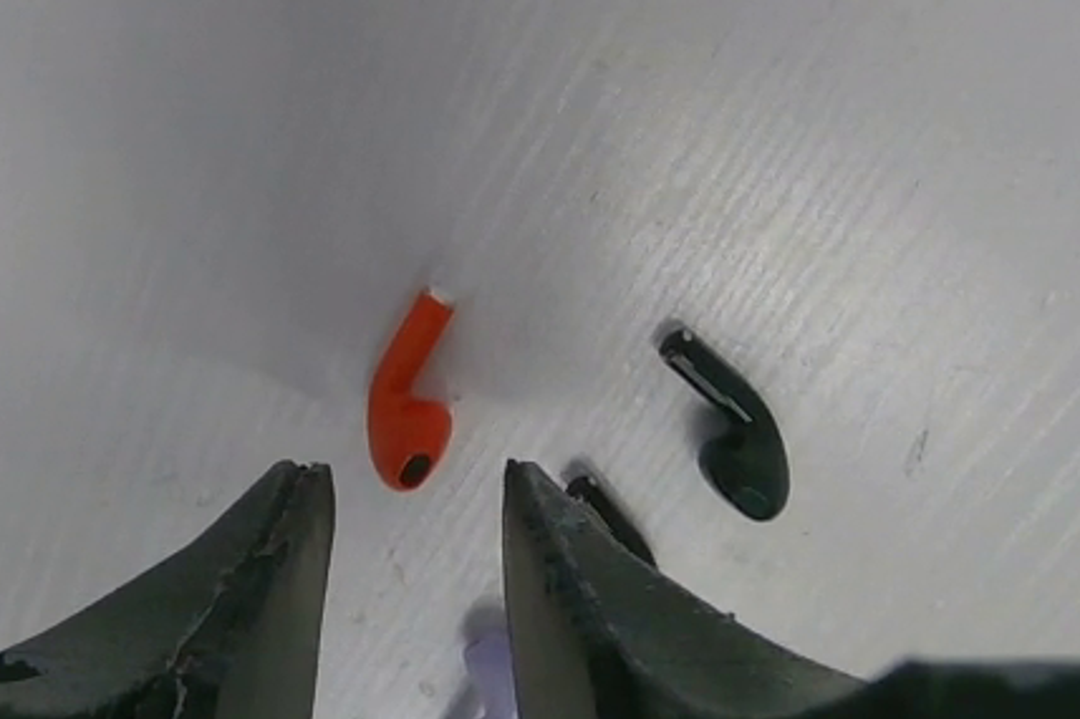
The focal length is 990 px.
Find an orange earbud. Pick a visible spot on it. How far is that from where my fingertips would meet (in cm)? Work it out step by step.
Where the fingertips would meet: at (410, 481), depth ≈ 14.9 cm
Orange earbud: at (412, 427), depth ≈ 16.0 cm
Ahead = object depth - fingertip depth = 16.0 - 14.9 = 1.1 cm
Right of the fingertips ≈ 0.0 cm
Down from the fingertips ≈ -0.7 cm
Distance = √(ahead² + right² + down²) = √(1.1² + 0.0² + (-0.7)²) = 1.3 cm
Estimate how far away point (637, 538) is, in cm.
17.0
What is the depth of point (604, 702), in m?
0.065
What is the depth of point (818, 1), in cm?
13.8
